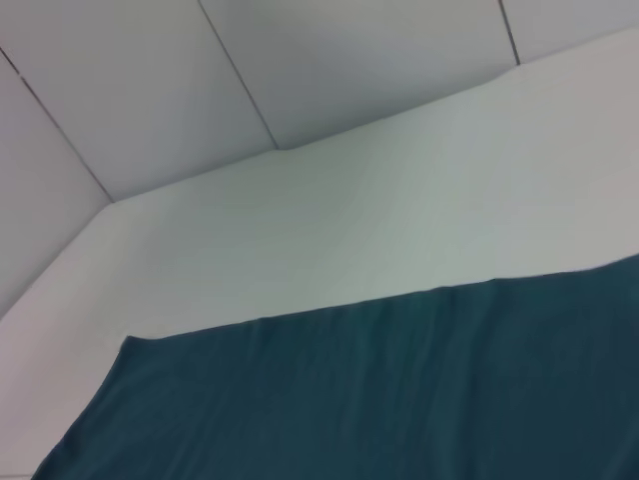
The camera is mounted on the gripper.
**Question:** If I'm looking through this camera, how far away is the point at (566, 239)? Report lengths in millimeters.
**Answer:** 493 mm or so.

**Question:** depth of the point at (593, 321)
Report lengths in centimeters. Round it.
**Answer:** 41 cm or so.

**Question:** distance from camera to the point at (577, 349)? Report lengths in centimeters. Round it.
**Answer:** 40 cm from the camera.

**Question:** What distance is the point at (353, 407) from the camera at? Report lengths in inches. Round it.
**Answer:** It's roughly 18 in from the lens.

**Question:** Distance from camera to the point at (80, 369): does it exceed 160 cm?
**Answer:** no

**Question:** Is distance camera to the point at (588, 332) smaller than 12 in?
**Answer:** no

